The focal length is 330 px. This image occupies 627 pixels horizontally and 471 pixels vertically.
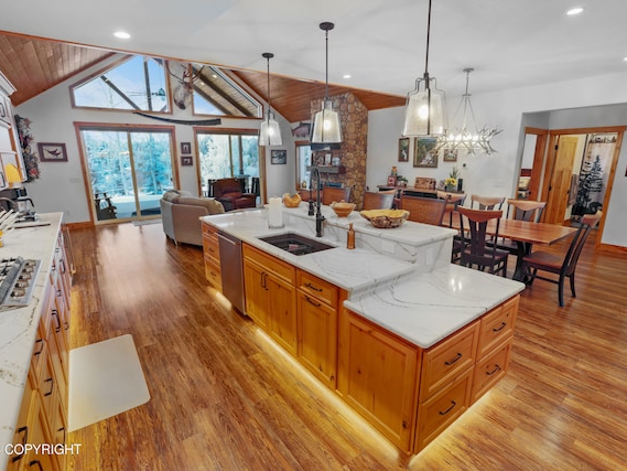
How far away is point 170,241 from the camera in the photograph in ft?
20.9

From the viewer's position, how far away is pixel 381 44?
10.9 feet

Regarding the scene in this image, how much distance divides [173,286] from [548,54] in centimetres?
514

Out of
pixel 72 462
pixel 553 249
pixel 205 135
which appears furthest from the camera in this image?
pixel 205 135

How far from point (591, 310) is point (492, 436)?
246cm

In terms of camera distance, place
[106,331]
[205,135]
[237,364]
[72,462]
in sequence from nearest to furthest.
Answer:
[72,462]
[237,364]
[106,331]
[205,135]

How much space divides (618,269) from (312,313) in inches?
201

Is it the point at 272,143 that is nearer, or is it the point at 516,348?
the point at 516,348

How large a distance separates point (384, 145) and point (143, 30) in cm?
611

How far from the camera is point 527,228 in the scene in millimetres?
3985

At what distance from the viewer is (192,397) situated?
2.28 m

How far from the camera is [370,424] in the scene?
6.26ft

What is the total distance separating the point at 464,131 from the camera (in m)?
5.87

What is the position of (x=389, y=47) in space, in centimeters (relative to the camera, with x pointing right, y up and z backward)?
(79, 196, -342)

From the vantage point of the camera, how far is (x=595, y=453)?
1858 millimetres

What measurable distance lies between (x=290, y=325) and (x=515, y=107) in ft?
17.9

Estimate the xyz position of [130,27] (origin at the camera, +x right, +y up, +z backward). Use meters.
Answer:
(-1.59, 1.81, -2.85)

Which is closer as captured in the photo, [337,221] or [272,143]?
[337,221]

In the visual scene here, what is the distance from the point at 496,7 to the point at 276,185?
8.77 metres

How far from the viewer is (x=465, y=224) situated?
4398 millimetres

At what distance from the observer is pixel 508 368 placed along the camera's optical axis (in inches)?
101

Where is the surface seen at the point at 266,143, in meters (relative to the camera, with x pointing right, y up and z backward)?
(-0.56, 1.07, -3.82)

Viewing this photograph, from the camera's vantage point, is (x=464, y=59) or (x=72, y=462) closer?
(x=72, y=462)
